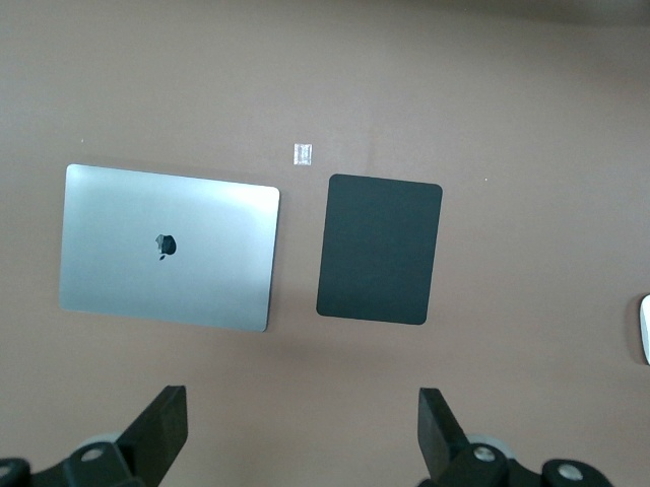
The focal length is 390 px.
- Does the gap between the lens and the small white tag near 303,152 exceed 300 millimeters?
- Yep
- For this image, determine the depth of point 272,372.
- It's 589 millimeters away.
- Say the depth of point 18,361.
- Roughly 587 millimeters.
- I'd like the distance from the camera to point 62,291.
- It's 573 millimeters away.
